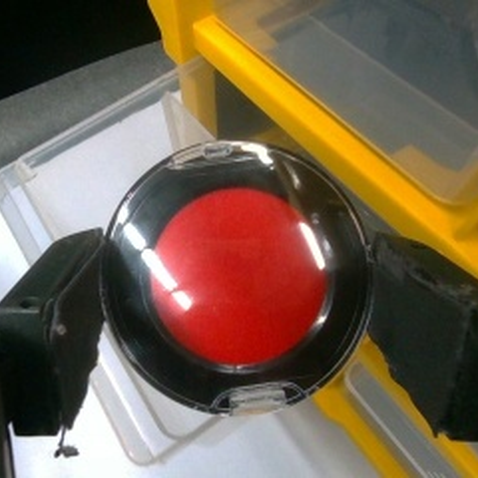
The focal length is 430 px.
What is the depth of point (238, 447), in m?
0.28
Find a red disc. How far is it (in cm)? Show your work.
Location: (236, 263)
Edge pixels: (209, 193), (265, 359)
Apparent size = √((265 − 209)² + (359 − 193)²) = 175 px
Actual size ≈ 3.4 cm
Distance = focal length × actual size / apparent size = 430 × 3.4 / 175 = 8.4 cm
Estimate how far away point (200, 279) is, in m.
0.08
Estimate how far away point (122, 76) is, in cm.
131.7
